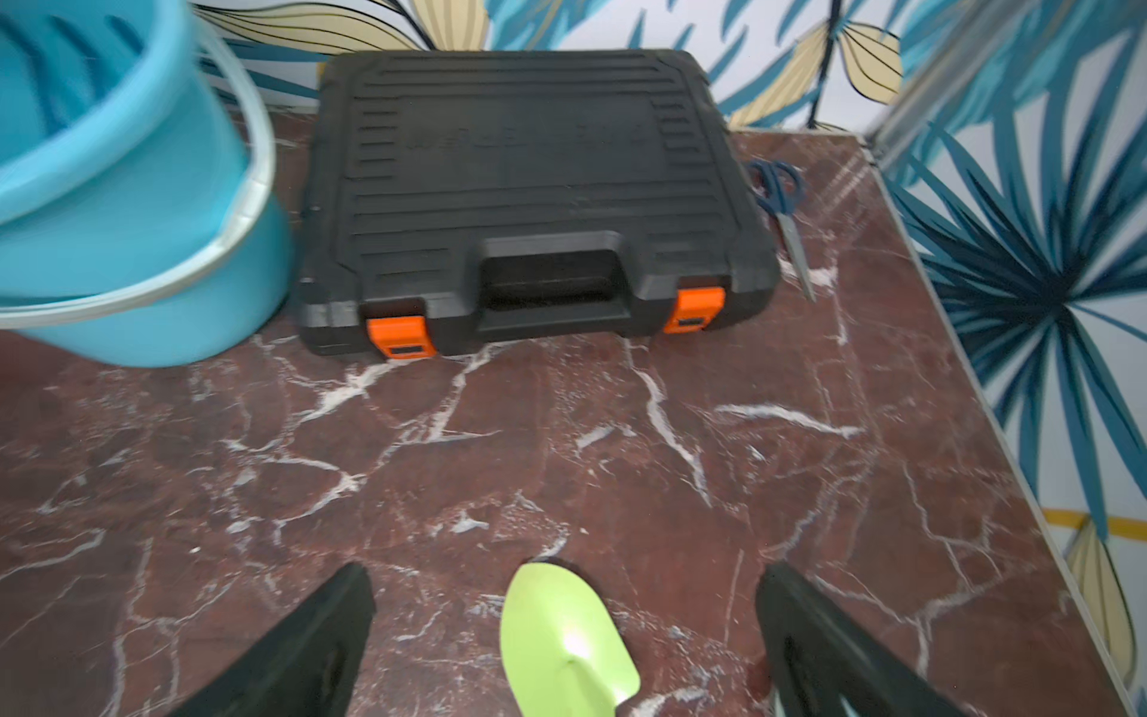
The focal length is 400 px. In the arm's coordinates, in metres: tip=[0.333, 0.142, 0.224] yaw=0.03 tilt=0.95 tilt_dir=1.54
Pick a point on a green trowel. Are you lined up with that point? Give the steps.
Green trowel: pixel (571, 673)
Going straight down, the gripper lands at: (542, 581)
Gap right in the picture ≈ 0.020 m
Gap up in the picture ≈ -0.050 m
Picture right, in the arm's axes = (cos(yaw), sin(yaw)) = (cos(0.03), sin(0.03)) = (1.000, 0.030)
Picture up, in the arm's axes = (-sin(yaw), cos(yaw)) = (-0.030, 1.000)
Move = gap right * picture right + gap up * picture up = 0.020 * (1.000, 0.030) + (-0.050) * (-0.030, 1.000) = (0.022, -0.049) m
New position = tip + move = (0.333, 0.142) + (0.022, -0.049) = (0.355, 0.093) m
Distance to move = sqrt(0.022^2 + (-0.049)^2) = 0.054 m
Lined up (within 0.02 m)? 0.054 >= 0.02, so no
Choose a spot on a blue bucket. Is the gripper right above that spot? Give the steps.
Blue bucket: pixel (145, 237)
Going straight down, the gripper lands at: (542, 581)
Gap right in the picture ≈ -0.223 m
Gap up in the picture ≈ 0.152 m
Picture right, in the arm's axes = (cos(yaw), sin(yaw)) = (cos(0.03), sin(0.03)) = (1.000, 0.030)
Picture up, in the arm's axes = (-sin(yaw), cos(yaw)) = (-0.030, 1.000)
Move = gap right * picture right + gap up * picture up = -0.223 * (1.000, 0.030) + 0.152 * (-0.030, 1.000) = (-0.228, 0.145) m
New position = tip + move = (0.333, 0.142) + (-0.228, 0.145) = (0.105, 0.287) m
Distance to move = sqrt((-0.228)^2 + 0.145^2) = 0.270 m
Lined up (within 0.02 m)? 0.270 >= 0.02, so no
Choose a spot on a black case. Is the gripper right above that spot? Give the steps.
Black case: pixel (527, 190)
Going straight down, the gripper lands at: (542, 581)
Gap right in the picture ≈ -0.021 m
Gap up in the picture ≈ 0.256 m
Picture right, in the arm's axes = (cos(yaw), sin(yaw)) = (cos(0.03), sin(0.03)) = (1.000, 0.030)
Picture up, in the arm's axes = (-sin(yaw), cos(yaw)) = (-0.030, 1.000)
Move = gap right * picture right + gap up * picture up = -0.021 * (1.000, 0.030) + 0.256 * (-0.030, 1.000) = (-0.029, 0.255) m
New position = tip + move = (0.333, 0.142) + (-0.029, 0.255) = (0.304, 0.397) m
Distance to move = sqrt((-0.029)^2 + 0.255^2) = 0.257 m
Lined up (within 0.02 m)? 0.257 >= 0.02, so no
